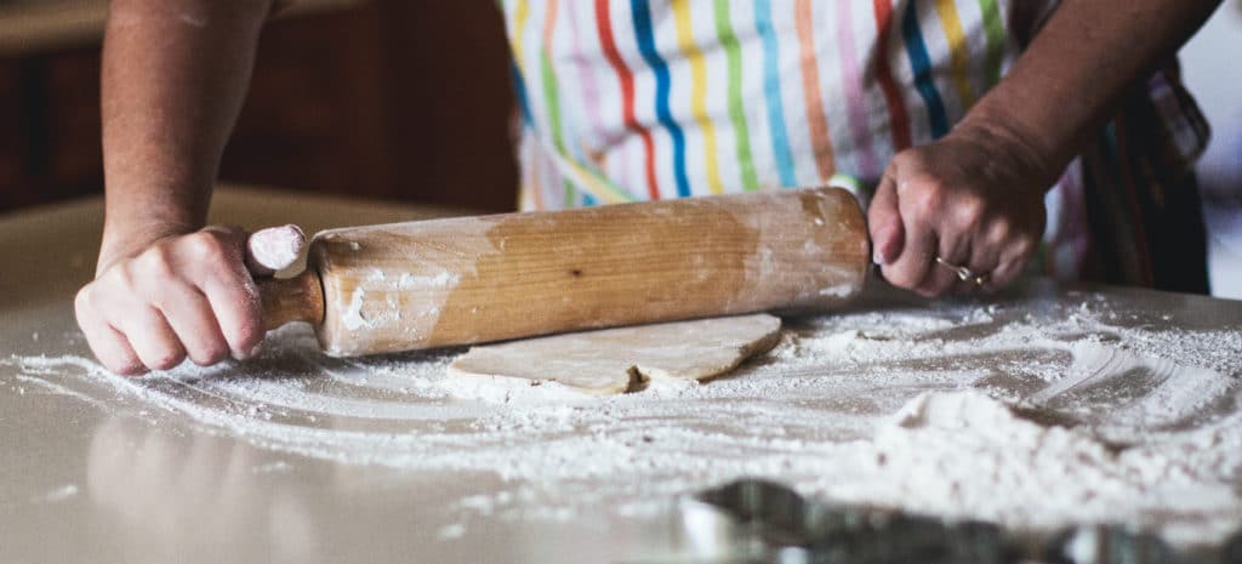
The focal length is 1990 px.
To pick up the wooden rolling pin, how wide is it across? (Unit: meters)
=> 0.056
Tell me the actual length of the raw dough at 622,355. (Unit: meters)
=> 0.158
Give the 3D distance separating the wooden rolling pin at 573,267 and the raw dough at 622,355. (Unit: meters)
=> 0.054
